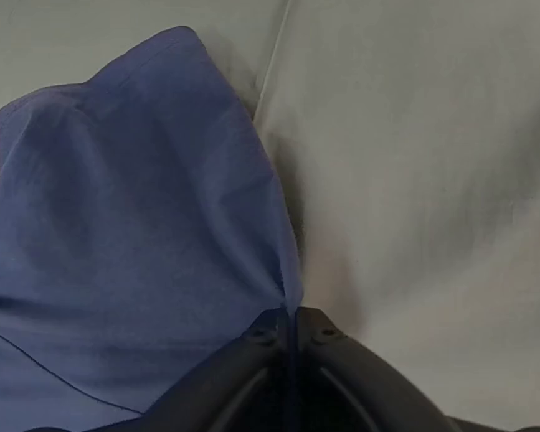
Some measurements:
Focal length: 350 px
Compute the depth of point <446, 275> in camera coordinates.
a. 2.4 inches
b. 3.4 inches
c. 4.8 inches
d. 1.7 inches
c. 4.8 inches
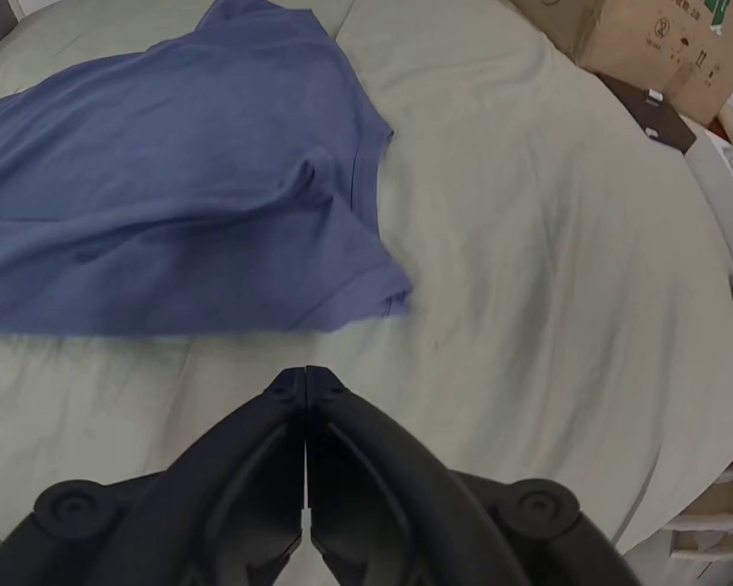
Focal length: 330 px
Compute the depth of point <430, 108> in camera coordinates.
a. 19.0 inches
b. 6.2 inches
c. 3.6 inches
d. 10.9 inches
d. 10.9 inches
